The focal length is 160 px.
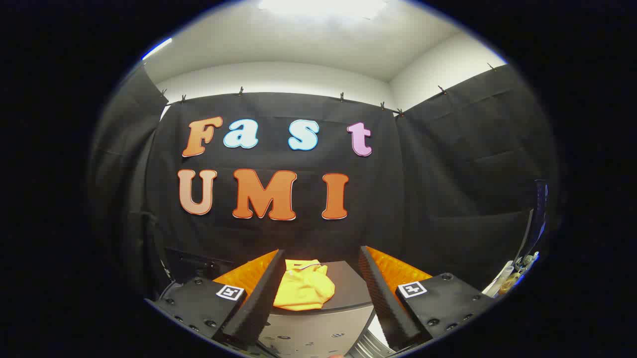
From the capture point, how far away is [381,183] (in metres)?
1.115

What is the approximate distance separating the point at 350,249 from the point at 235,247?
750 millimetres

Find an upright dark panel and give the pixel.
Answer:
(537, 219)

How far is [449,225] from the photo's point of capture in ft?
2.459

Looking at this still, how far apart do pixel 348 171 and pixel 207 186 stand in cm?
95.2

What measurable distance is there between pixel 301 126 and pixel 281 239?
34.05 inches

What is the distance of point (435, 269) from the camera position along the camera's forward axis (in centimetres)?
72.6

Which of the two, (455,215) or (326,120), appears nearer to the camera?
(455,215)

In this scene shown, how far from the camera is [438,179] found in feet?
2.918

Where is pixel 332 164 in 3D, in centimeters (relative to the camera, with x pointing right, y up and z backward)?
(6.3, 12.9, -105.0)

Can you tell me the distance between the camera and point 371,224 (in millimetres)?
1040

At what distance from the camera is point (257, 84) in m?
1.359

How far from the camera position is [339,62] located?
61.03 inches

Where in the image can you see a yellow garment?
(304, 289)

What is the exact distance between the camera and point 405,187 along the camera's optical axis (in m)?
1.172

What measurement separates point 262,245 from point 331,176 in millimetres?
671

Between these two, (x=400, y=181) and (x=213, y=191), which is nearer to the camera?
(x=213, y=191)

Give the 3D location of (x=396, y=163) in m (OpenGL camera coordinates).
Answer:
(0.587, 0.167, -1.185)
